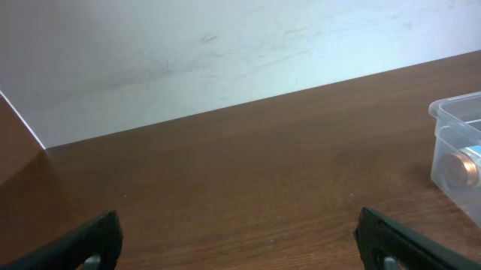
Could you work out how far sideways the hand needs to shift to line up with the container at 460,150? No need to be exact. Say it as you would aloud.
Two hundred eleven millimetres to the right.
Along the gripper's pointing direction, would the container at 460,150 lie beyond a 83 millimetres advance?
Yes.
